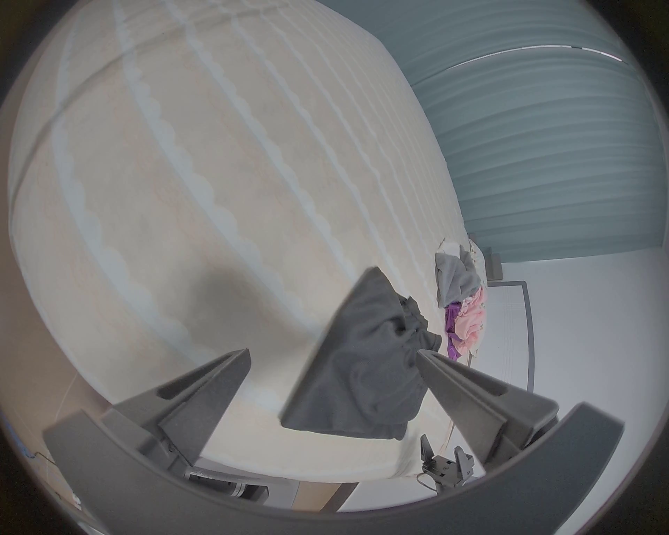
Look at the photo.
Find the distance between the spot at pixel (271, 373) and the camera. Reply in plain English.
From where the picture was taken, the spot at pixel (271, 373) is about 5.1 in away.

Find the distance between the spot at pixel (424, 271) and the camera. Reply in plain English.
From where the picture was taken, the spot at pixel (424, 271) is about 14.8 in away.

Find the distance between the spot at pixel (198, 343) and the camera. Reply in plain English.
From where the picture was taken, the spot at pixel (198, 343) is about 3.8 in away.

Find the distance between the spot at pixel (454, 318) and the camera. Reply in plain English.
From where the picture was taken, the spot at pixel (454, 318) is about 19.0 in away.

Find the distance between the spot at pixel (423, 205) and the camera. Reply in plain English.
From where the picture was taken, the spot at pixel (423, 205) is about 16.6 in away.

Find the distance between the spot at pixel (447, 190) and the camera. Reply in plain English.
From where the picture was taken, the spot at pixel (447, 190) is about 29.4 in away.

